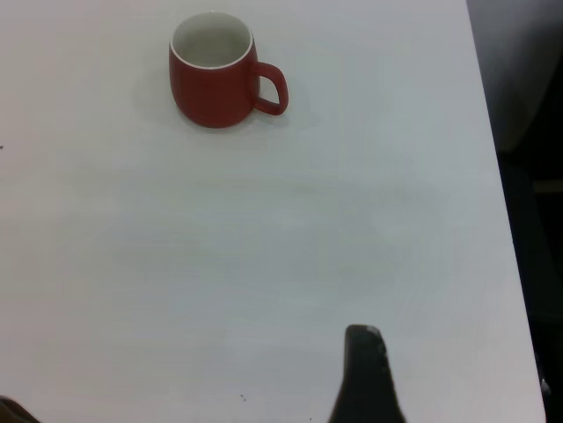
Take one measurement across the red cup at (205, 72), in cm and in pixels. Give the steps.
Physical size ≈ 9.3 cm
Endpoints: (170, 81), (258, 60)
Size in pixels = √((258 − 170)² + (81 − 60)²) = 90 px
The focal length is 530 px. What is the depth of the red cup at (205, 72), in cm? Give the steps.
Depth = focal length × physical size / size in pixels = 530 × 9.3 / 90 = 54.8 cm
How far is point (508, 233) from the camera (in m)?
0.536
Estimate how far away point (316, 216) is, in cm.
53.9
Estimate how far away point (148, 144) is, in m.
0.575
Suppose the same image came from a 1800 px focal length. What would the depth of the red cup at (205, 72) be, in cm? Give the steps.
Depth = focal length × physical size / size in pixels = 1800 × 9.3 / 90 = 186.0 cm
